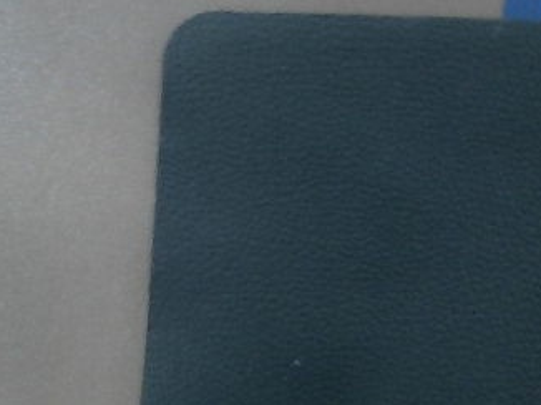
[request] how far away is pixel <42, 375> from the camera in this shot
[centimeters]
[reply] About 17.0 cm
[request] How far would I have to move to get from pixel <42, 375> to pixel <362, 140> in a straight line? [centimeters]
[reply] About 9.0 cm
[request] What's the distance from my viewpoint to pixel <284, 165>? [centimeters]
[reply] About 17.1 cm
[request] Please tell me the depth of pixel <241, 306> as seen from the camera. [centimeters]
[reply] About 17.0 cm
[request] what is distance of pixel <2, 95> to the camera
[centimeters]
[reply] About 17.2 cm
